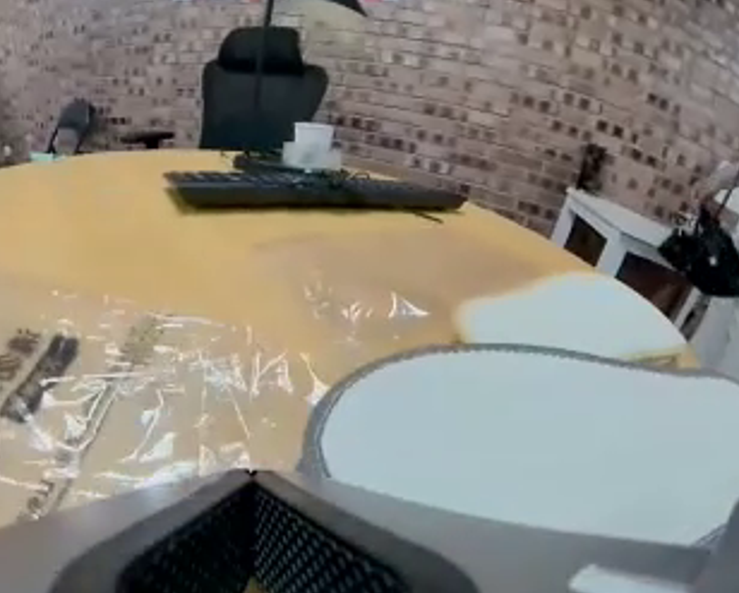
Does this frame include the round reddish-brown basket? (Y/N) N
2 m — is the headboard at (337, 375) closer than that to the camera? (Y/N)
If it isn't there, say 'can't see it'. can't see it
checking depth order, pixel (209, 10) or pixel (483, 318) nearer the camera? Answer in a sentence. Between pixel (209, 10) and pixel (483, 318), the one more in the foreground is pixel (483, 318).
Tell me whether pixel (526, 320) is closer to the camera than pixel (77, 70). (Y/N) Y
